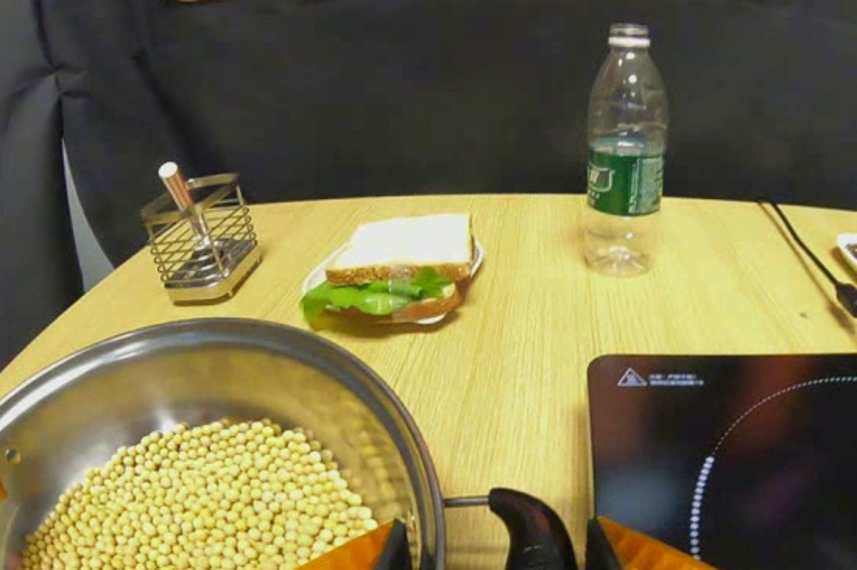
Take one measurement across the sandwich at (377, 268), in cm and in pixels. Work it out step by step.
Real size ≈ 12.0 cm
Edges: (325, 270), (471, 266)
Size in the image = sqrt((471 - 325)^2 + (270 - 266)^2) = 146 px
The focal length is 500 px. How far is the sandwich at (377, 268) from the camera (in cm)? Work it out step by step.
Distance = focal length * real size / size in the image = 500 * 12.0 / 146 = 41.1 cm
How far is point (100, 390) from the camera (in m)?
0.218
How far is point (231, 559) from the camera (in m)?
0.179
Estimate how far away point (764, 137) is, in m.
0.553
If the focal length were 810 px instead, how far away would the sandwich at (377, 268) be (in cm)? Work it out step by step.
Distance = focal length * real size / size in the image = 810 * 12.0 / 146 = 66.6 cm
